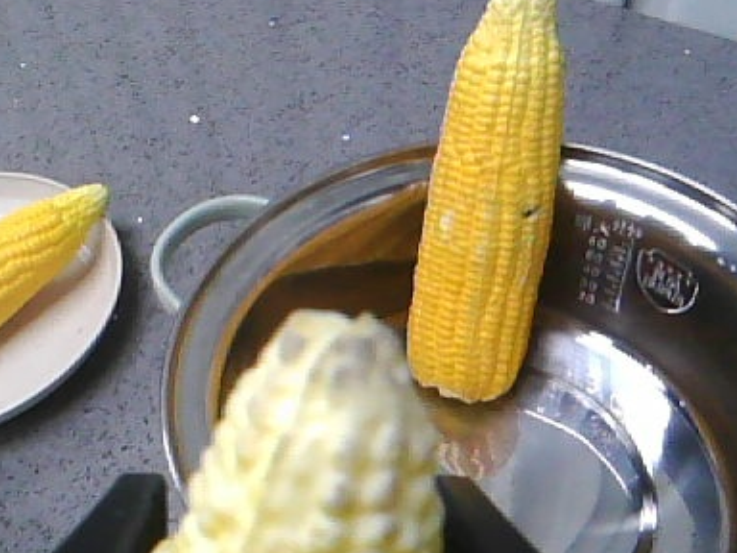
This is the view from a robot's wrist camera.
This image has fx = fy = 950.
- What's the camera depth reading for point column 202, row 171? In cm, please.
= 61.3
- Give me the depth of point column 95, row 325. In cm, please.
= 50.8
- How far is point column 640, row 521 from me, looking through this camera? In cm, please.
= 39.5
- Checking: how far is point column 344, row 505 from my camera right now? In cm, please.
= 8.4
